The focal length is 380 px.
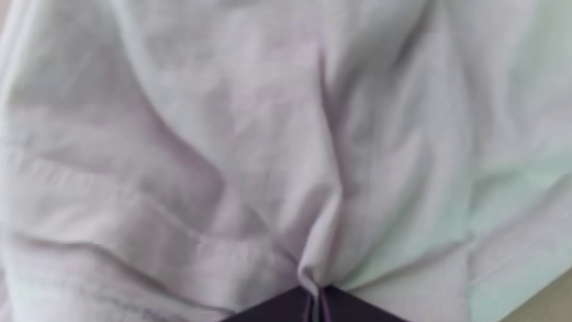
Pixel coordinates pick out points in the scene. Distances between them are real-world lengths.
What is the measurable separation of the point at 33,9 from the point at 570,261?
0.254 m

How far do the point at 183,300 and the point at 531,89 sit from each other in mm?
153

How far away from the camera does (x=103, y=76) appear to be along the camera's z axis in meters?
0.136

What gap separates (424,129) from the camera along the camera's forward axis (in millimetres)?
123

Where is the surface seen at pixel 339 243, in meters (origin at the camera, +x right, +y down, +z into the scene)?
(0.017, 0.026, 0.118)

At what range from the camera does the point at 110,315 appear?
0.375ft

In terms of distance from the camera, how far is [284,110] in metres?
0.124

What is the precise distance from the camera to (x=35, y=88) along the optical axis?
132 mm

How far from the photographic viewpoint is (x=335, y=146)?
12.3 centimetres

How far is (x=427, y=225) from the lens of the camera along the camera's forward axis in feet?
0.395

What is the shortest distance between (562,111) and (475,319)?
9.1 cm

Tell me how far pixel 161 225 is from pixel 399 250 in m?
0.080

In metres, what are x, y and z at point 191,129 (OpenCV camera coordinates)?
(-0.032, -0.011, 0.125)

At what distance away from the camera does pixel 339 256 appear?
0.118 metres

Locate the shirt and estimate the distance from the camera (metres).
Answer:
(253,134), 0.124 metres
